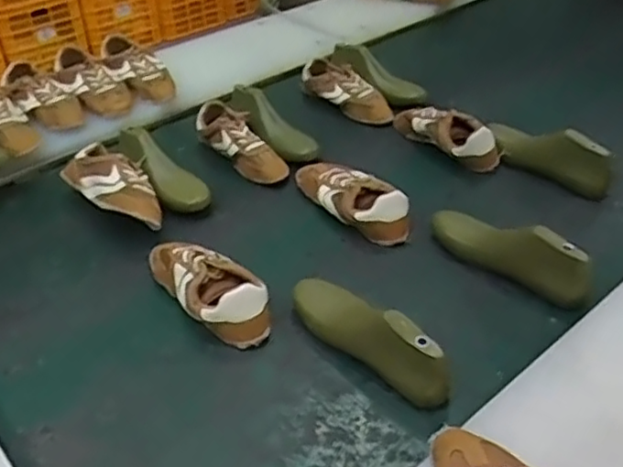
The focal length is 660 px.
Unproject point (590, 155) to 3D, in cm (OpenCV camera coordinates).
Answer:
(47.4, -13.3, 112.1)

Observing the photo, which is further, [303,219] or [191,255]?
[303,219]

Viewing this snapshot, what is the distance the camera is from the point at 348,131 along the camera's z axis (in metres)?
1.39

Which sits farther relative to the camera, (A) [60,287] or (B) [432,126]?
(B) [432,126]

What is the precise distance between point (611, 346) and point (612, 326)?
25 mm

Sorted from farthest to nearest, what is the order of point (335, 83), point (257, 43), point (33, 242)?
1. point (257, 43)
2. point (335, 83)
3. point (33, 242)

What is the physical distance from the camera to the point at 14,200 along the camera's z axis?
1115 mm

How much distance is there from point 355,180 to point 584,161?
1.362 feet

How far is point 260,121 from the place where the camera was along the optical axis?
3.985 feet

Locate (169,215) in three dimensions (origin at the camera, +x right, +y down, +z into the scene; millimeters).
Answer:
(-229, -29, 1069)

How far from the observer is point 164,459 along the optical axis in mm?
697

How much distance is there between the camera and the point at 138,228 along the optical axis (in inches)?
40.81

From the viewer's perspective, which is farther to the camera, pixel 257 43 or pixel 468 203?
pixel 257 43

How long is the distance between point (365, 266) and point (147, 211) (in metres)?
0.34

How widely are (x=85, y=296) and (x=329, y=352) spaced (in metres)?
0.35

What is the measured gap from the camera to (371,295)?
1031mm

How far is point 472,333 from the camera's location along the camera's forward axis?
3.132 ft

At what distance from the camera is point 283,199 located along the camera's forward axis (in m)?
1.11

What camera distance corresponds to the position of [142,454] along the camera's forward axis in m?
0.70

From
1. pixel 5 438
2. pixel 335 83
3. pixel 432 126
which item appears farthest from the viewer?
pixel 335 83

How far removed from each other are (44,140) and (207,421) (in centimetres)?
67.3

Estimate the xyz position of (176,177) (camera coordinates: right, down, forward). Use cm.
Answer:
(-22.4, -9.4, 109.5)

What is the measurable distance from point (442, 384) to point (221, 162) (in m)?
0.62
